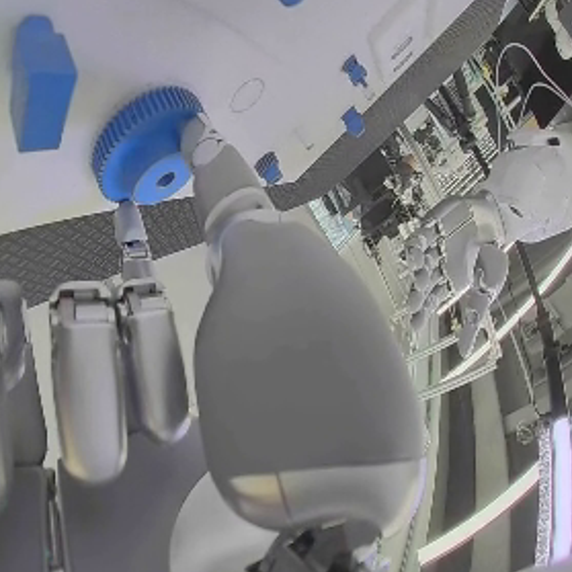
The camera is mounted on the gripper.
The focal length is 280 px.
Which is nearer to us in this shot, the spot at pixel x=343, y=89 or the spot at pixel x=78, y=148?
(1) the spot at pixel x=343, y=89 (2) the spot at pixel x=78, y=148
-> (2) the spot at pixel x=78, y=148
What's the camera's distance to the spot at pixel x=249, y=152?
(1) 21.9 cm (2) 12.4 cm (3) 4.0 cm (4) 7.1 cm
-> (1) 21.9 cm
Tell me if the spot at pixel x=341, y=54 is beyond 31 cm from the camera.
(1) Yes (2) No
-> (2) No
